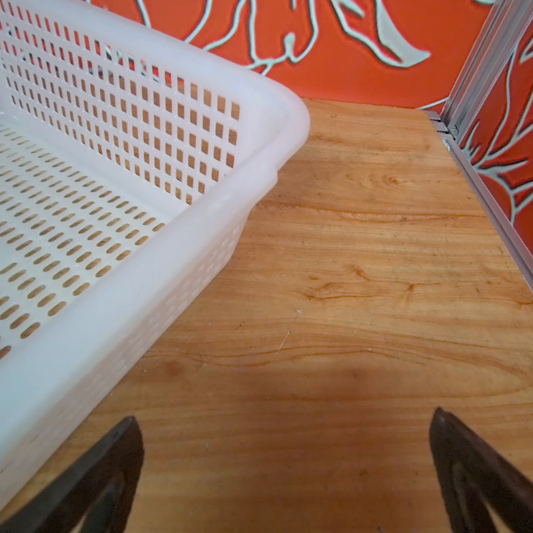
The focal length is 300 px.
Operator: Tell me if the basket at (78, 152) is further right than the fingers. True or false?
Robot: false
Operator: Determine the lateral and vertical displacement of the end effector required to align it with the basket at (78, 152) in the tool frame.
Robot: left by 182 mm / up by 51 mm
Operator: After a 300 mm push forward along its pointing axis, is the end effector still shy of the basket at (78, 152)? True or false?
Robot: false
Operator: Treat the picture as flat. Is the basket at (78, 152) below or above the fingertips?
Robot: above
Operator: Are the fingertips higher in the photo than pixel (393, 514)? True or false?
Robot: true
